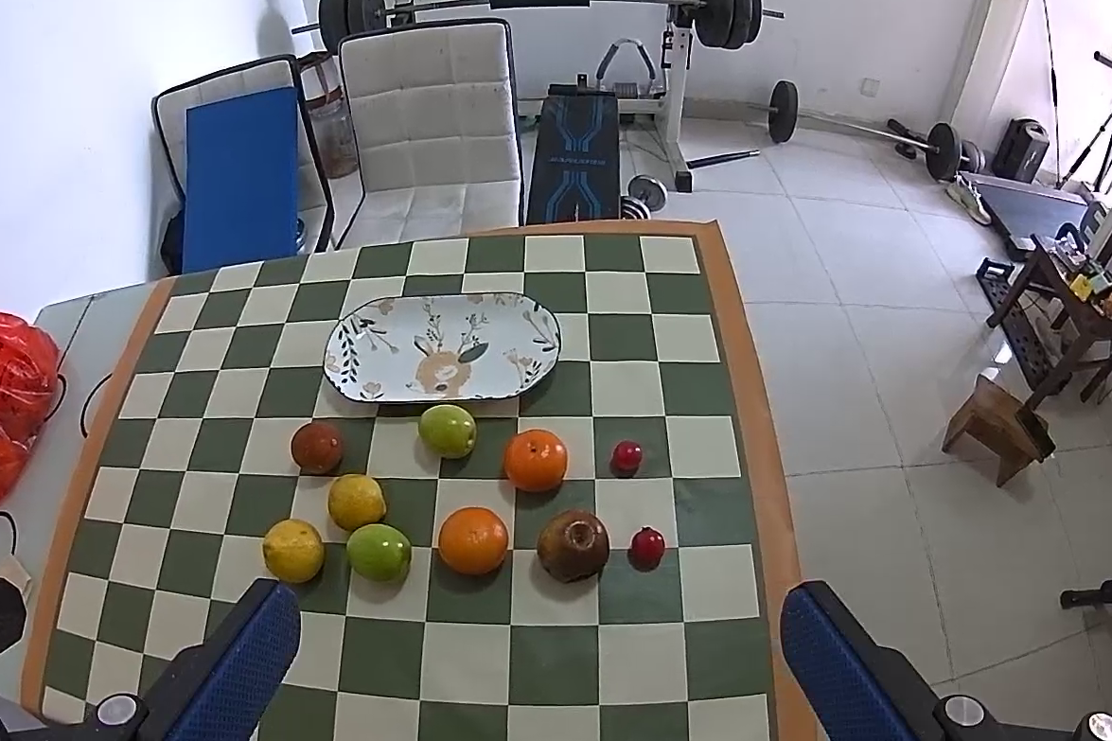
Prompt: For the brown pear-like fruit @ 573,547, the stationary target, which direction must the dark red fruit @ 316,448 be moved horizontally in the image?
Response: Right

Prompt: Suppose the fingers open to 0.1 metres. Is the brown pear-like fruit @ 573,547 too wide to slip between them? Answer yes or no.
Response: No

